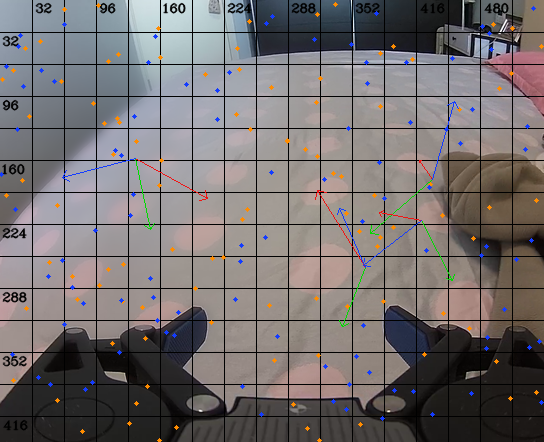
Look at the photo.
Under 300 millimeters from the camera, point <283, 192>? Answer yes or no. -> No
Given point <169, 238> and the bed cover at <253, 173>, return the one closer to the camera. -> Point <169, 238>
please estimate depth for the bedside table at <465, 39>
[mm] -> 1388 millimeters
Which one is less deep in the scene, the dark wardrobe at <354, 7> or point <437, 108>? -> Point <437, 108>
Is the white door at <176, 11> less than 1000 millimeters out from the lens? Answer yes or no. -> No
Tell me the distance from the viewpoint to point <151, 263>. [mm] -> 395 millimeters
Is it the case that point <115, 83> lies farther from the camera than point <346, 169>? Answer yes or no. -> Yes
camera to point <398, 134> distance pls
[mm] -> 602 millimeters
